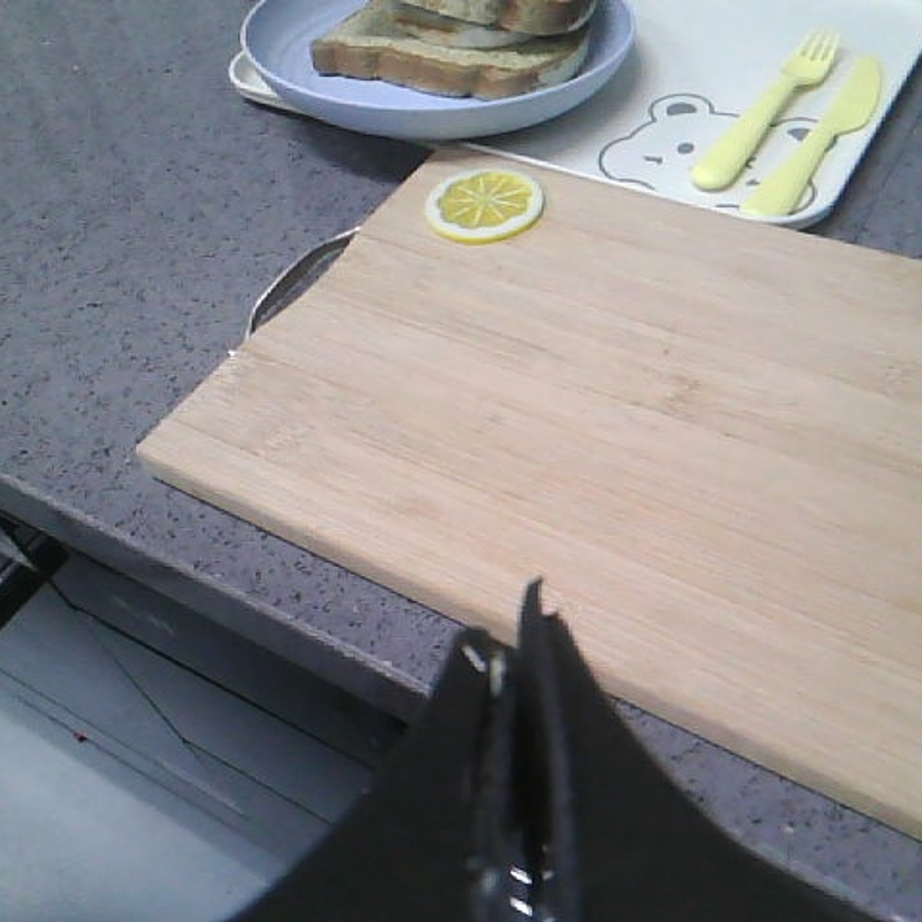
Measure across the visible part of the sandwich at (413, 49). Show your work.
Physical span ≈ 15.7 cm
Endpoints: (312, 49), (586, 49)
Span in pixels = 586 − 312 = 274 px
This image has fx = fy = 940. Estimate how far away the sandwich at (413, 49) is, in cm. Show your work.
Depth = focal length × physical span ÷ span in pixels = 940 × 15.7 ÷ 274 = 53.9 cm
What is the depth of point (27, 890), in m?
1.019
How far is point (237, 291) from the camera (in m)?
0.470
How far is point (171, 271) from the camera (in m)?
0.483
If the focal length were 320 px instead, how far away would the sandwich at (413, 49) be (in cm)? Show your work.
Depth = focal length × physical span ÷ span in pixels = 320 × 15.7 ÷ 274 = 18.3 cm
